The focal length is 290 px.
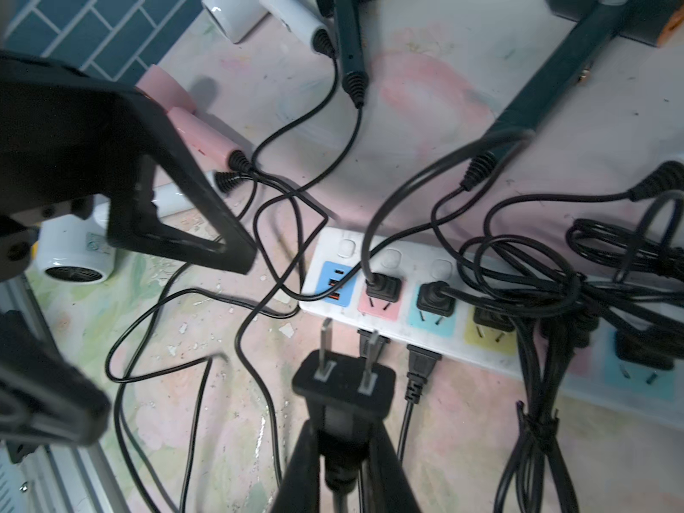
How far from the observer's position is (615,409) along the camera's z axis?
0.611 feet

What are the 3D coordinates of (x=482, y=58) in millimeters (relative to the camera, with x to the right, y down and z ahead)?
(155, -204, 330)

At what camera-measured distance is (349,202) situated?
12.40 inches

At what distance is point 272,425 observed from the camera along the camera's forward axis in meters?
0.251

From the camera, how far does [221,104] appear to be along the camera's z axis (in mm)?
428

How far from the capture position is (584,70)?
0.859 feet

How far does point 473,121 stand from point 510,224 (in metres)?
0.114

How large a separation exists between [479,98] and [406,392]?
0.287 m

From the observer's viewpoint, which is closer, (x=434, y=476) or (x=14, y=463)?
(x=434, y=476)

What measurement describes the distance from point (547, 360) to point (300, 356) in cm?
19.3

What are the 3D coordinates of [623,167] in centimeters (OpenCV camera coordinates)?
(23.8, -7.0, 25.4)

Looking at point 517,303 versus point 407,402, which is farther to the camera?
point 407,402

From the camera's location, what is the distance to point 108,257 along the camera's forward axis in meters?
0.367

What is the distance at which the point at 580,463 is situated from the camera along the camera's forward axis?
0.200 meters

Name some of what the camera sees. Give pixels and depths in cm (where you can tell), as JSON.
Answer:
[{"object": "black two-prong plug", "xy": [343, 384]}, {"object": "power strip", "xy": [416, 266], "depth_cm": 24.4}]

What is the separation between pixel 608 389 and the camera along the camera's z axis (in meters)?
0.186

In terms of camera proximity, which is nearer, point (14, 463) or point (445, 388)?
point (445, 388)

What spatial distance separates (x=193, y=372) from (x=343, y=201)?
23.4cm
